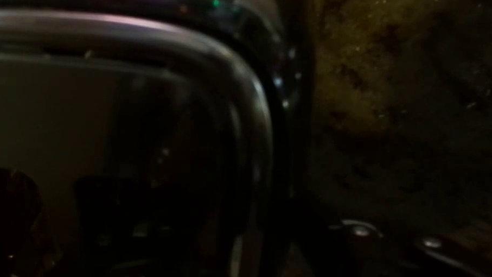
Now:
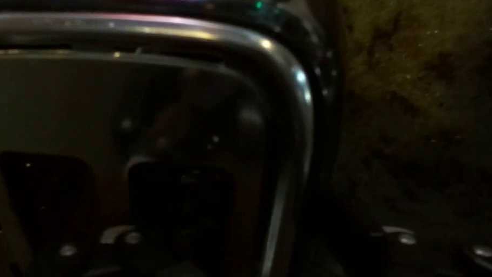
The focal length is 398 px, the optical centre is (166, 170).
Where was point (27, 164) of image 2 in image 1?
moved
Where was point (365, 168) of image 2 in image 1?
[317, 144]
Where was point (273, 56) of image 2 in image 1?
moved
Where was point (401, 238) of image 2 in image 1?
on the gripper
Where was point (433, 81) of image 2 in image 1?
[381, 54]
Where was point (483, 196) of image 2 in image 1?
[427, 170]
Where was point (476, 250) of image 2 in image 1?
on the gripper
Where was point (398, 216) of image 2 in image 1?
[348, 193]
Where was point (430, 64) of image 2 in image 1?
[378, 36]
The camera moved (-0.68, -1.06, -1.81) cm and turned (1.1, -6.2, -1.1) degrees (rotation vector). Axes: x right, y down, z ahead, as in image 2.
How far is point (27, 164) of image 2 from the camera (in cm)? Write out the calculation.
Same point in image 1: it moved, so can't triangulate
Estimated depth ≈ 14.8 cm
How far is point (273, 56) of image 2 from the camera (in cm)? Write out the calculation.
Same point in image 1: it moved, so can't triangulate
Estimated depth ≈ 10.5 cm
